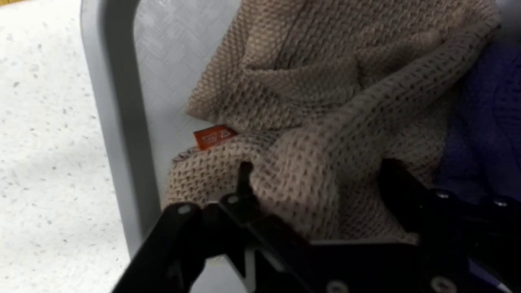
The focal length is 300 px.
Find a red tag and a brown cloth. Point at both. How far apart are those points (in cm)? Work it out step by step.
Red tag: pixel (217, 133), depth ≈ 17.3 cm
Brown cloth: pixel (331, 74), depth ≈ 15.5 cm
Gap across the image ≈ 6.9 cm
Depth gap = 17.3 - 15.5 = 1.8 cm
Total distance = sqrt(gap across the image^2 + depth gap^2) = sqrt(6.9^2 + 1.8^2) = 7.1 cm
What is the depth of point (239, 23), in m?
0.157
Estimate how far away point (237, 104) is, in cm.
17.4
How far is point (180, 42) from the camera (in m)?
0.168
